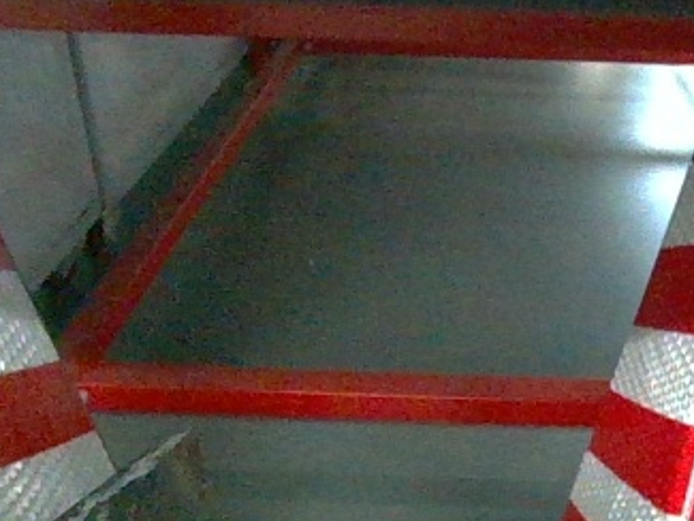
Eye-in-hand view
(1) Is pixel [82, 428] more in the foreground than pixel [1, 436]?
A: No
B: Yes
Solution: A
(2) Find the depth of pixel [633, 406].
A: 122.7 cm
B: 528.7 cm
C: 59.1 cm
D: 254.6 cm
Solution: C
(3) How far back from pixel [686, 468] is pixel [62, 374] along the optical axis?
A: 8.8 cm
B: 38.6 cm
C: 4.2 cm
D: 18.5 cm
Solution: A
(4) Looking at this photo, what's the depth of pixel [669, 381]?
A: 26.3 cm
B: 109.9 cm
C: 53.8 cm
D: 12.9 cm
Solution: C
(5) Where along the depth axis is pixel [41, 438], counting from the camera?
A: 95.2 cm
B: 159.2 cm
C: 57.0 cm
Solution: C
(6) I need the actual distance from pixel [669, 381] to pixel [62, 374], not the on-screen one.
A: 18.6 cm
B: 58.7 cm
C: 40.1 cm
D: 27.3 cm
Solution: C
